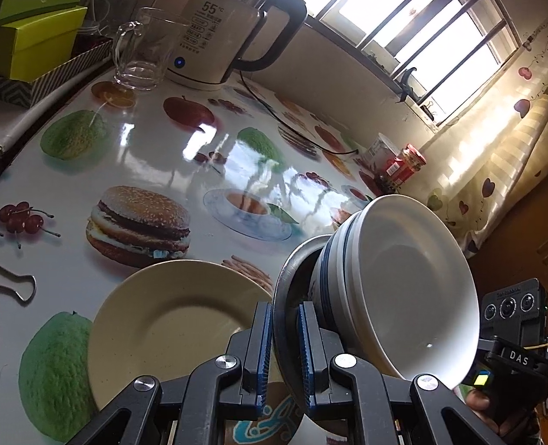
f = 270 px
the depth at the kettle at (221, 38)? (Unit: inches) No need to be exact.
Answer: 14 inches
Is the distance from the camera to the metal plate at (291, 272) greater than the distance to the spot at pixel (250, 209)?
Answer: no
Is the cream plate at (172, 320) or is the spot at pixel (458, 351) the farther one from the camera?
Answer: the cream plate at (172, 320)
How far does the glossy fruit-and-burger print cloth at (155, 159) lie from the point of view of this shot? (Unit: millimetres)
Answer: 266 millimetres
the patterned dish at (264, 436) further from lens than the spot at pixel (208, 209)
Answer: no
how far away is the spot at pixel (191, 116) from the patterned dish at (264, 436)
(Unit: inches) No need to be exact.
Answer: 15 inches
